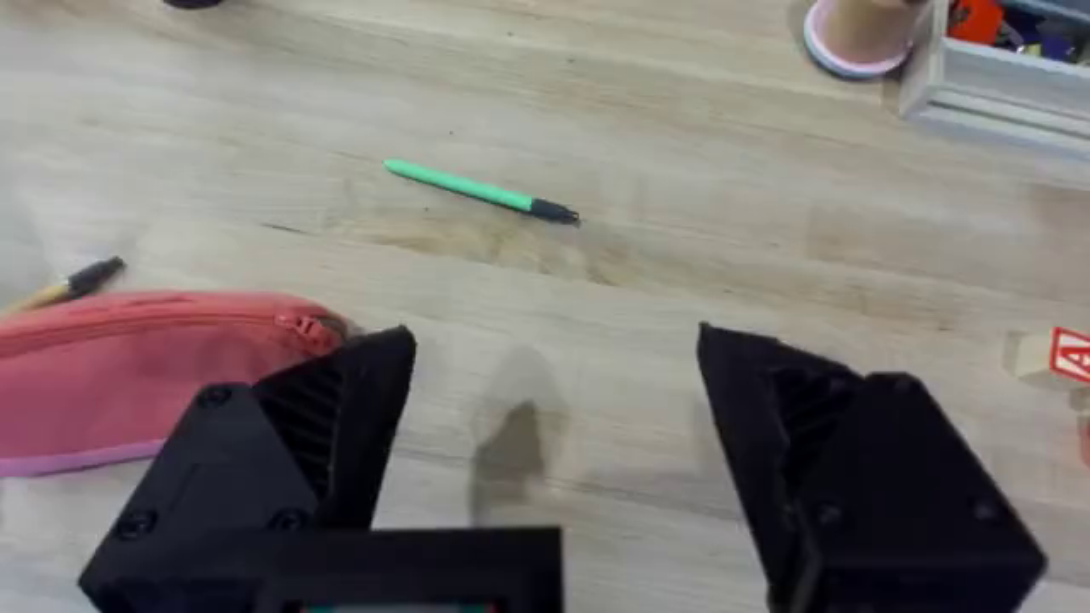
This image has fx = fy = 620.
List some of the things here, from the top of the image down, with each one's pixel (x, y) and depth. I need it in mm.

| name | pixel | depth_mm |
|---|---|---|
| white wooden box | [949, 84] | 457 |
| green pen | [528, 205] | 429 |
| wooden letter block | [1058, 358] | 385 |
| pink zipper pouch | [92, 380] | 332 |

